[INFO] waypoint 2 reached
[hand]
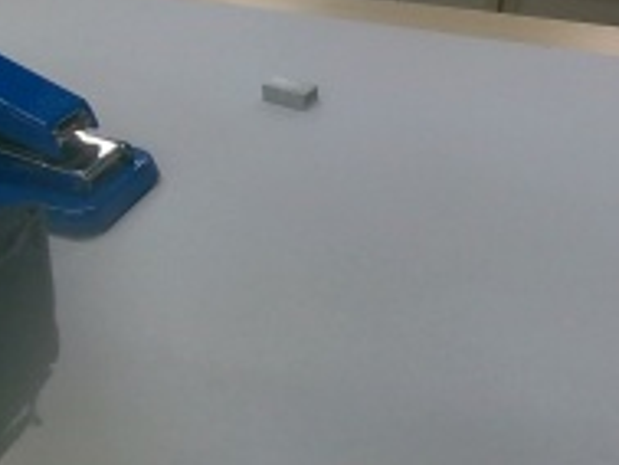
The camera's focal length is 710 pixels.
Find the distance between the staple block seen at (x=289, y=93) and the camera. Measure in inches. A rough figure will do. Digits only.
13
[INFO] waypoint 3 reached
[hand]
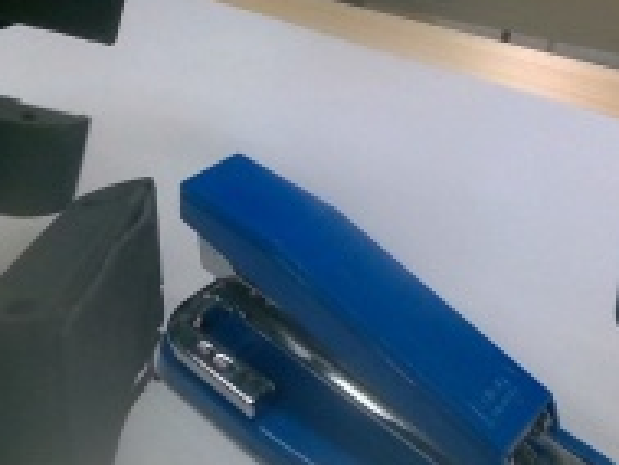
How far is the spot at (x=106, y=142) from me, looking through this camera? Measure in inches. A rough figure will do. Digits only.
14
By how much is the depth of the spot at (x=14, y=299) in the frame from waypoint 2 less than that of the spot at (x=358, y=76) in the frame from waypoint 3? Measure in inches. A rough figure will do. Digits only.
12
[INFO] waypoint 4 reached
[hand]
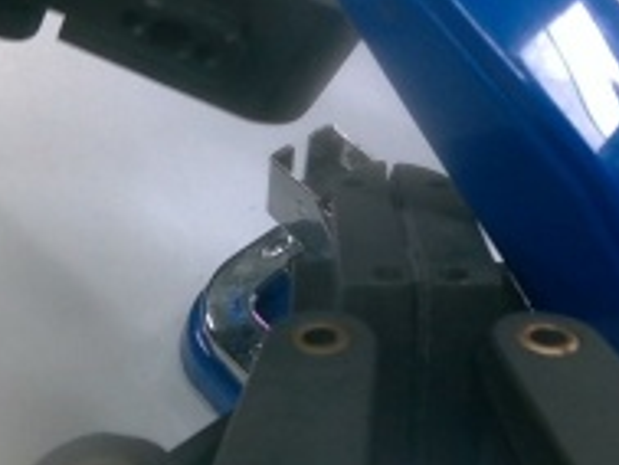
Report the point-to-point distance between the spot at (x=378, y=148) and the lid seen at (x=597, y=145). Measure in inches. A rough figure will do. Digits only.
5
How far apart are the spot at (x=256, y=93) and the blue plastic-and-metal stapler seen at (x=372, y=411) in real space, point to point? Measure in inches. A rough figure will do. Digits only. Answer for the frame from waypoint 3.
9
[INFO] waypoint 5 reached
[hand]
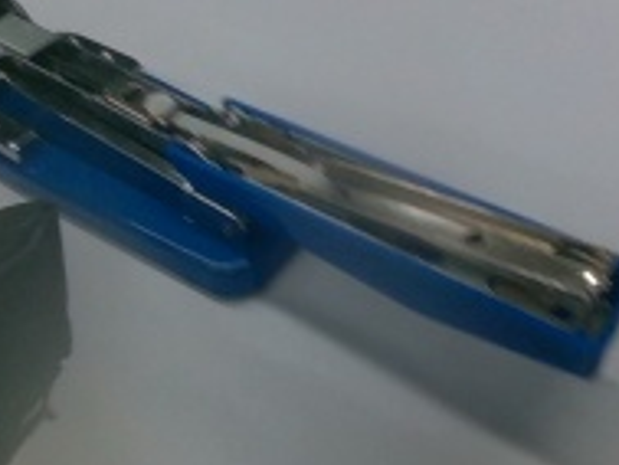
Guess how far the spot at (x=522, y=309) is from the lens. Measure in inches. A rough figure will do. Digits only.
5
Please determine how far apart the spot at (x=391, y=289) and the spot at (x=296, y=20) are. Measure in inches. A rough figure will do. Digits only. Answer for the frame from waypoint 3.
15
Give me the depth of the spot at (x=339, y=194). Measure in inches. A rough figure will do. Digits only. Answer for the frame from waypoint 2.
11
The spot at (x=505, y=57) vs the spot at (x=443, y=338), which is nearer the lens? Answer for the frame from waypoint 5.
spot at (x=443, y=338)
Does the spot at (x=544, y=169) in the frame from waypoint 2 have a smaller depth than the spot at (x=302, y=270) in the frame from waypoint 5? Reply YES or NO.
NO
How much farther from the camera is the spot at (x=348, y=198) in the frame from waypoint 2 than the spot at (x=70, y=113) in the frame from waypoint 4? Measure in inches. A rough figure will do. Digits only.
3
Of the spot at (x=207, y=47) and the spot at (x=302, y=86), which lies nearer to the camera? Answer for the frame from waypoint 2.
spot at (x=302, y=86)
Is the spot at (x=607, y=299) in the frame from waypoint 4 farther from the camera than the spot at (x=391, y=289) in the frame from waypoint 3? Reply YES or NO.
NO
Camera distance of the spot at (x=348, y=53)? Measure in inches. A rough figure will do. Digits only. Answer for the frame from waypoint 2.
15
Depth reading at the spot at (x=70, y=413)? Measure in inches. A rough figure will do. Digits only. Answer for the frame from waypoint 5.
7
